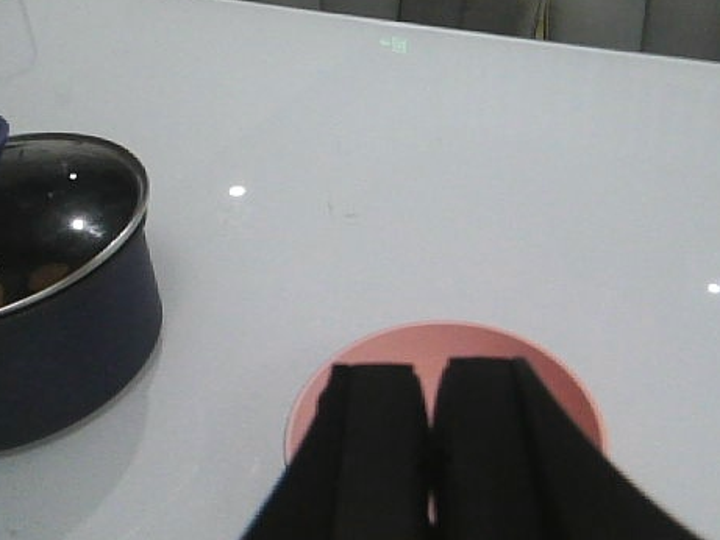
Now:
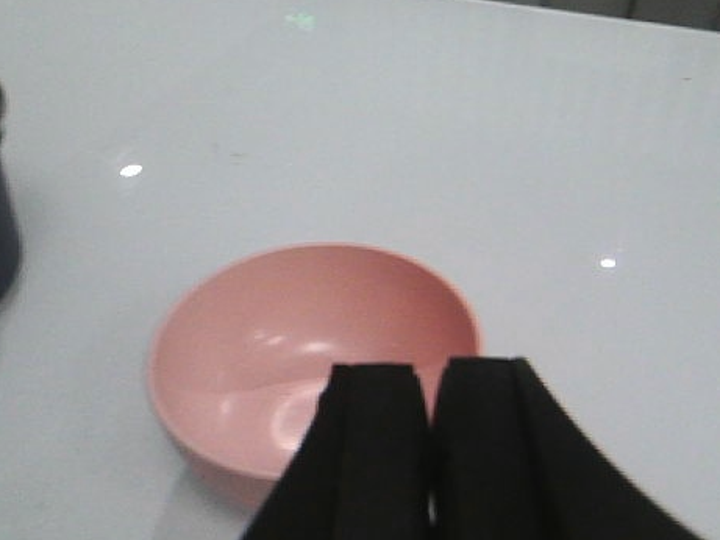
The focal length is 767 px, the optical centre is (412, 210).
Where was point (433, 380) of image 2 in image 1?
hidden
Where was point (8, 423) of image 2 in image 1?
[157, 482]
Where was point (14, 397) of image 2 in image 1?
[161, 457]
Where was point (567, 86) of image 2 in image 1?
[671, 138]
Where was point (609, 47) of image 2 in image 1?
[714, 95]
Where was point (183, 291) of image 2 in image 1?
[306, 354]
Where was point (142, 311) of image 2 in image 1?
[270, 374]
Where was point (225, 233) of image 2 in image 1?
[342, 295]
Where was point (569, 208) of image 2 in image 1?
[677, 270]
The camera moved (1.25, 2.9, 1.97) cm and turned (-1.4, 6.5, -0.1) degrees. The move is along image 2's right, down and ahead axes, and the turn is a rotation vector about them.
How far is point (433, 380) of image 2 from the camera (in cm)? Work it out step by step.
Same point in image 1: hidden, so can't triangulate
Depth ≈ 35.6 cm
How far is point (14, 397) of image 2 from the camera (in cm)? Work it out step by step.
Same point in image 1: (161, 457)
Lens distortion: small
With the camera's turn undone = (161, 457) rotated by (1.4, -6.5, 0.1) degrees = (62, 447)
Disparity in y = 447 - 397 = 50 px
Pixels from centre = 447 - 210 = 237 px
Depth = (focal length · move down - pixels from centre · move ahead) / disparity = (767 · 2.9 - 237 · 1.97) / 50 = (2224.3 - 466.89) / 50 = 1757.41 / 50 = 35.1 cm
